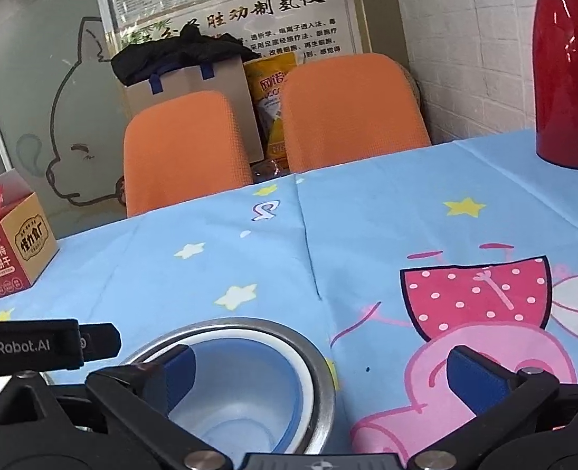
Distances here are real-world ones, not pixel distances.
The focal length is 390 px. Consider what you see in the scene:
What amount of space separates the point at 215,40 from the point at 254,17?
0.201 m

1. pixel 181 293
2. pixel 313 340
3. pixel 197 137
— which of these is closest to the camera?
pixel 313 340

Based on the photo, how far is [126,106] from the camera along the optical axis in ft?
4.478

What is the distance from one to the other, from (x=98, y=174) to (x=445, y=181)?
1.501 metres

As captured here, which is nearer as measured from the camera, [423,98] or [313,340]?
[313,340]

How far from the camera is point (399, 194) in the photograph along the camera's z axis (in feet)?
1.473

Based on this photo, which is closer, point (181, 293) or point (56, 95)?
point (181, 293)

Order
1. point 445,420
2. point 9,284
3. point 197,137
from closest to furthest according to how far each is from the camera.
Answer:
point 445,420 < point 9,284 < point 197,137

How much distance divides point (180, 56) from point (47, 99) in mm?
729

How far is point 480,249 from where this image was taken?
312 mm

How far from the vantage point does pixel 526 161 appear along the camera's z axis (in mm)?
456

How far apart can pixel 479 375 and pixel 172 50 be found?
4.351 feet

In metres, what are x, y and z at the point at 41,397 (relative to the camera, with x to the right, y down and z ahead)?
(-0.054, 0.034, 0.067)

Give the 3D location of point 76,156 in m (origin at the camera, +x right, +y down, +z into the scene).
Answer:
(-0.921, -0.344, 1.509)

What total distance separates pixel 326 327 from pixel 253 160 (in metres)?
1.058

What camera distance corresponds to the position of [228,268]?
393 mm

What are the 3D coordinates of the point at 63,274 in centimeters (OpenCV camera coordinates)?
(-32.1, 5.2, 49.3)

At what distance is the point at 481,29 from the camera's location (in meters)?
0.740

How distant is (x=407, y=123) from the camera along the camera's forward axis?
0.969 meters

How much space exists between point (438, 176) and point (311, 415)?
38.9 cm

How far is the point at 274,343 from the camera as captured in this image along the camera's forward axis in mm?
205

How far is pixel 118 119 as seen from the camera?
4.764 feet

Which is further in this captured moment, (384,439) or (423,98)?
(423,98)
